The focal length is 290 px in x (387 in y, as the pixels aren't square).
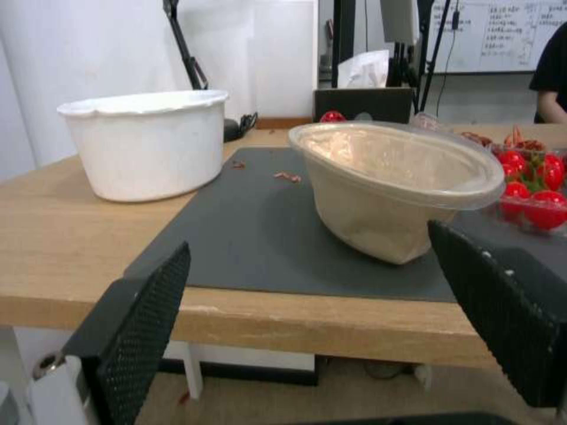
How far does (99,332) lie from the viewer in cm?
7.0

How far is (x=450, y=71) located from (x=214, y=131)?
2559 millimetres

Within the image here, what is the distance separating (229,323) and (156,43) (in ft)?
2.545

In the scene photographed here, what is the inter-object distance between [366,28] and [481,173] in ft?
8.468

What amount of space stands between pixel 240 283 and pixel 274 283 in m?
0.029

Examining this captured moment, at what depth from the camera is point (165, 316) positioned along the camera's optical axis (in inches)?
3.63

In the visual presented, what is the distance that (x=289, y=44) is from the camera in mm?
721

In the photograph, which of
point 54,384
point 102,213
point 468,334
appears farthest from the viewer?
point 102,213

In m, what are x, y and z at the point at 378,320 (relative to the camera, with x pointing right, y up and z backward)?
(0.066, -0.055, -0.199)

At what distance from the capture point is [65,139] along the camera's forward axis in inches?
35.50

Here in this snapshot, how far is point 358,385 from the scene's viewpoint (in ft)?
3.720

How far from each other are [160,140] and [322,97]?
16.82 inches

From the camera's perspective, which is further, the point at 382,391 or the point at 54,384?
the point at 382,391

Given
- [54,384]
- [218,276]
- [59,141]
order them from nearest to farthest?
[54,384] < [218,276] < [59,141]

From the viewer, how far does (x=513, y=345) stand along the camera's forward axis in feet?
0.250

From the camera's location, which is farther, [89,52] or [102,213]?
[89,52]

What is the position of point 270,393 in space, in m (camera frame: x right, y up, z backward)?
(-0.051, -0.523, -1.116)

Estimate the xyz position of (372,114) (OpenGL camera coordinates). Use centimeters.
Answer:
(21.3, 18.0, -68.6)

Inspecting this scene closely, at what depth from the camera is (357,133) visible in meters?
0.345

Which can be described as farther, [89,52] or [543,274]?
[89,52]

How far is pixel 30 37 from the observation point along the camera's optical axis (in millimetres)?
829

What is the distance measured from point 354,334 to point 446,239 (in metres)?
0.111

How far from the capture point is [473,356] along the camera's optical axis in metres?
0.189
